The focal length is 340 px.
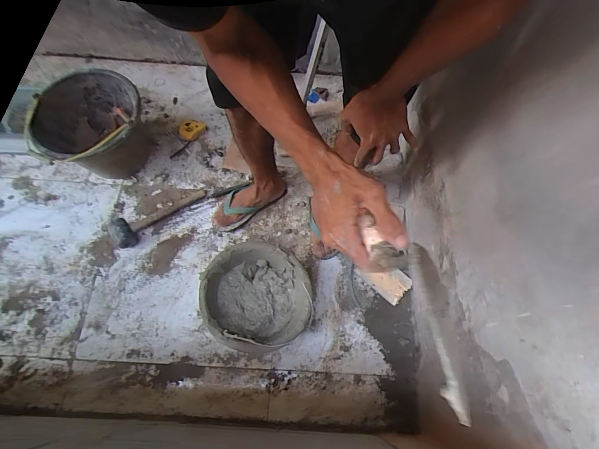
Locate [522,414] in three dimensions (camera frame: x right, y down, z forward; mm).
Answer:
(310, 264, 477)

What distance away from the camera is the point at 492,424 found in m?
0.55

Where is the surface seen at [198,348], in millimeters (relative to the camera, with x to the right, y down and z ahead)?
(-263, 323, 894)

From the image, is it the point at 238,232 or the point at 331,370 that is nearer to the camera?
the point at 331,370

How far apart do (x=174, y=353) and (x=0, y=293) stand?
17.55 inches

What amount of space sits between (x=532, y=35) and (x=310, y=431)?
890mm

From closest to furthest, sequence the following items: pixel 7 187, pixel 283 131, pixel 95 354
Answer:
pixel 283 131 < pixel 95 354 < pixel 7 187

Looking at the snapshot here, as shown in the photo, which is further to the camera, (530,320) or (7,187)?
(7,187)

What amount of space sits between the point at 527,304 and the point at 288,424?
621 mm

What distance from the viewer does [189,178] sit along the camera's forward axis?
3.511 ft

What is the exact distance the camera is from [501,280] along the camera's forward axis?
546 millimetres

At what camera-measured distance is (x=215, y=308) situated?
0.85 metres

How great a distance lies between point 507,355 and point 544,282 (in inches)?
5.27

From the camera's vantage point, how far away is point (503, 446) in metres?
0.53

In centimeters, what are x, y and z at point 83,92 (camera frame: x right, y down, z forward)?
(-61.5, -37.4, 97.5)

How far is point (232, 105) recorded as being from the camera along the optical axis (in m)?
0.69

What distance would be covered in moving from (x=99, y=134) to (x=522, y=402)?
1.21m

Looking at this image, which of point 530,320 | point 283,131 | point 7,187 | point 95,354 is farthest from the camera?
point 7,187

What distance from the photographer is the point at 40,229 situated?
936 millimetres

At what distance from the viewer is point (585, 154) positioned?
0.40 m

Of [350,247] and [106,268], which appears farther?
[106,268]

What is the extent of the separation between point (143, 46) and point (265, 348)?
1080 millimetres

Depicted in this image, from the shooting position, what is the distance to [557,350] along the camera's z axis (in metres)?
0.42
